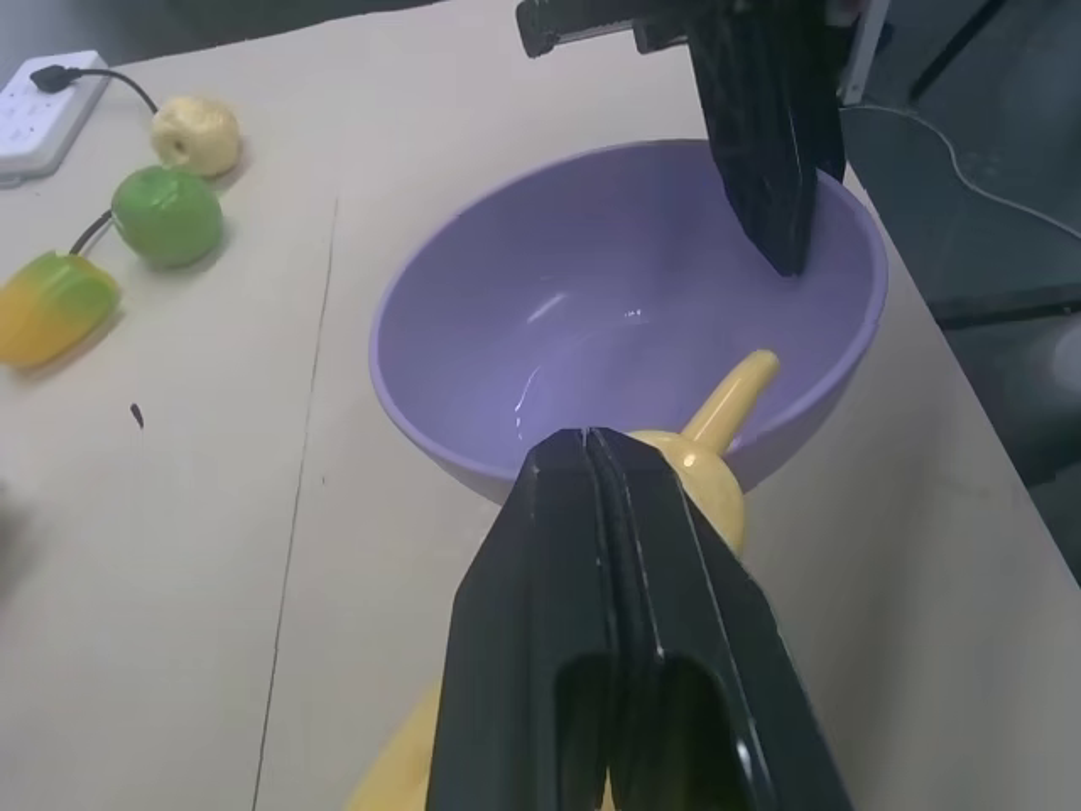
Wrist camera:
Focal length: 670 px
the green apple located at x=166, y=212 compared to the bowl located at x=595, y=294, nearer ... the bowl
Euclidean the green apple located at x=166, y=212–the bowl located at x=595, y=294 ... 0.36 m
the green apple located at x=166, y=212 span across ... 0.07 m
